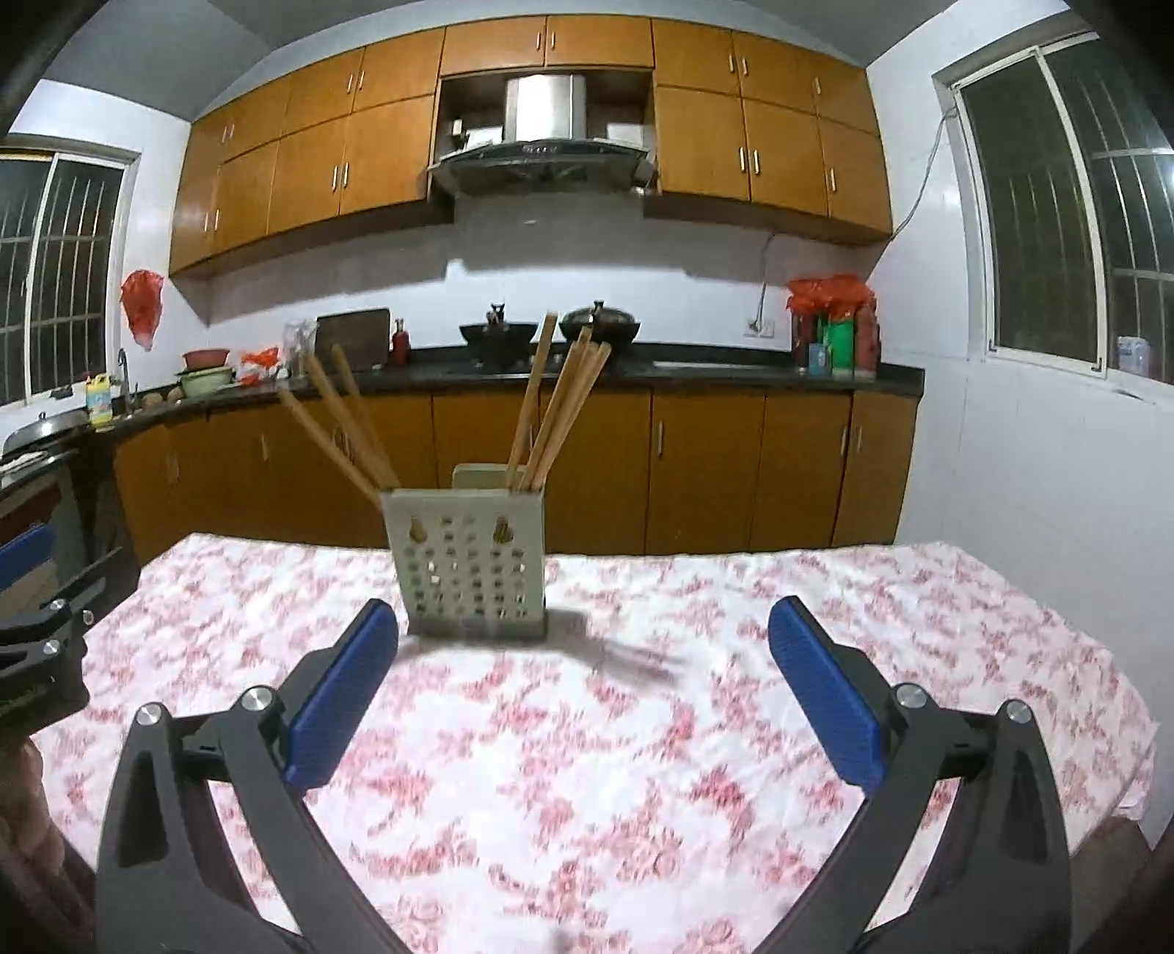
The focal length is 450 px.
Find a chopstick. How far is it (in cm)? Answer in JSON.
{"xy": [389, 475], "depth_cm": 33.1}
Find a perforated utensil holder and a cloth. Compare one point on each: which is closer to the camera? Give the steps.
Perforated utensil holder: at (467, 548), depth ≈ 34.9 cm
Cloth: at (629, 783), depth ≈ 23.5 cm
Depths: 23.5 < 34.9
Closer: cloth
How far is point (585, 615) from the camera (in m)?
0.42
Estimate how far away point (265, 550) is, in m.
0.51
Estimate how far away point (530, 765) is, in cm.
24.9
